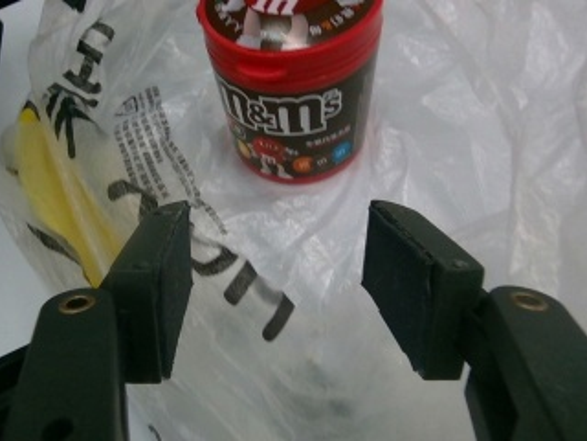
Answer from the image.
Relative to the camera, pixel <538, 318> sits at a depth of 65 mm.
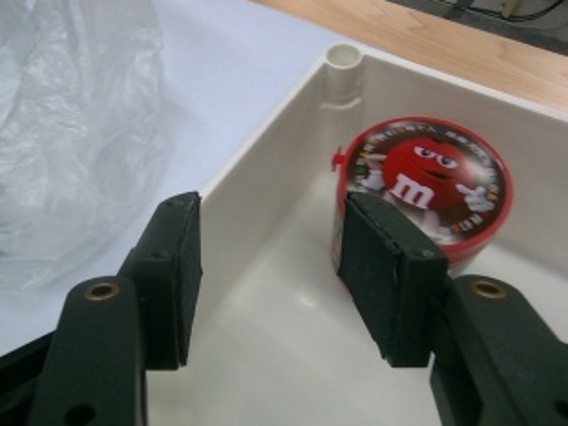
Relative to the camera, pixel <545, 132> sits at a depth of 172 mm.
